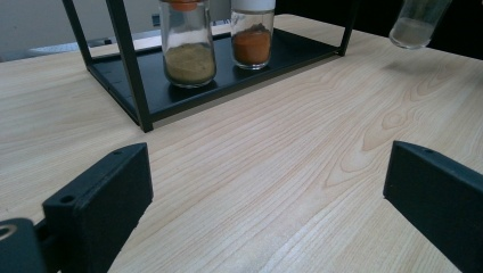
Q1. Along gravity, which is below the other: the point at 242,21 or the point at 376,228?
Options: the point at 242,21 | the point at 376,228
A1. the point at 376,228

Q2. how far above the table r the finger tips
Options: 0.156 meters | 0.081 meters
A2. 0.081 meters

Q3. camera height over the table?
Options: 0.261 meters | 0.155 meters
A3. 0.155 meters

